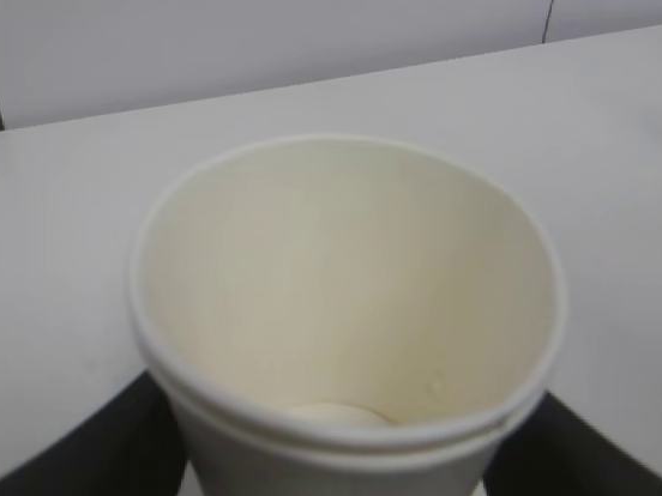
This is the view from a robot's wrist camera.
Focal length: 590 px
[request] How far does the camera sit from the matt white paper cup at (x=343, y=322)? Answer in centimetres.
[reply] 14.5
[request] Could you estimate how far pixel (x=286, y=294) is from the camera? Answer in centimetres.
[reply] 13.4
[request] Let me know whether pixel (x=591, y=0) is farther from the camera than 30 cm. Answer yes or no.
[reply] yes
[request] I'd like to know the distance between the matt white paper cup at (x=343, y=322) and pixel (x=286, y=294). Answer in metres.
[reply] 0.018
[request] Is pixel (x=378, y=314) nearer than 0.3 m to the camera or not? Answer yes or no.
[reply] yes
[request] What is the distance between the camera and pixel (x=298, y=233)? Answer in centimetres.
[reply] 12.8
